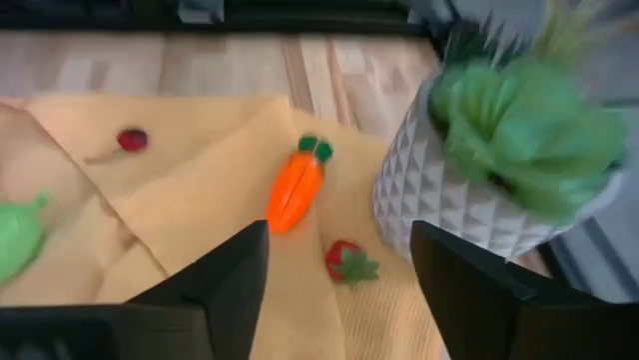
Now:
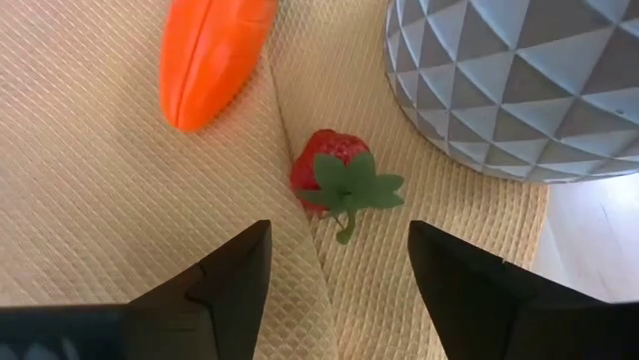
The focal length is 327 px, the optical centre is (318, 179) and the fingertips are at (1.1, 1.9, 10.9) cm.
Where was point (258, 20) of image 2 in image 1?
[315, 188]
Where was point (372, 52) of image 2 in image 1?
[365, 206]
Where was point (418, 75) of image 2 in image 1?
[387, 220]
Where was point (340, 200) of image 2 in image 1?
[350, 273]
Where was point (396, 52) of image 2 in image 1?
[377, 209]
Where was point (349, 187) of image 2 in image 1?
[354, 266]
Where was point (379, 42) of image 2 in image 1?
[368, 201]
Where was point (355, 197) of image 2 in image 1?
[357, 271]
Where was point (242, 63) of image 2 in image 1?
[305, 205]
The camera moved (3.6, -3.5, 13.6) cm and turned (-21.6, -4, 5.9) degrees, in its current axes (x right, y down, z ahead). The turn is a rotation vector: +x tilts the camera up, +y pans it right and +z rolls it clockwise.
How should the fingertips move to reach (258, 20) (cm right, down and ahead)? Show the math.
In image 1: (315, 188)
Lens distortion: small
Without the rotation = (315, 188) rotated by (21.6, 4, -5.9) degrees = (333, 59)
Shift in x = 333 - 258 = 75 px
Pixels from centre = 333 - 318 = 15 px
Depth = (focal length × move right - pixels from centre × move ahead) / shift = (327 × 3.6 - 15 × 13.6) / 75 = (1177.2 - 204) / 75 = 973.2 / 75 = 13.0 cm
Right of the camera = (x - centre x) × depth / focal length = (258 - 318) × 13.0 / 327 = -2.4 cm
Down from the camera = (y - centre y) × depth / focal length = (20 - 179) × 13.0 / 327 = -6.3 cm
From the fingertips = (right, down, depth) - fingertips = (-2.4, -6.3, 13.0) - (1.1, 1.9, 10.9) = (-3.5, -8.2, 2.1) cm
Between the fingers? no
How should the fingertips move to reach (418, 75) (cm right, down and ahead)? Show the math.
In image 1: (387, 220)
Lens distortion: small, but the shift is too small to rely on once the turn is undone
Depth by eye ≈ 12.1 cm
Right of the camera = (x - centre x) × depth / focal length = (418 - 318) × 12.1 / 327 = 3.7 cm
Down from the camera = (y - centre y) × depth / focal length = (75 - 179) × 12.1 / 327 = -3.8 cm
From the fingertips = (right, down, depth) - fingertips = (3.7, -3.8, 12.1) - (1.1, 1.9, 10.9) = (2.6, -5.7, 1.2) cm
Between the fingers? no
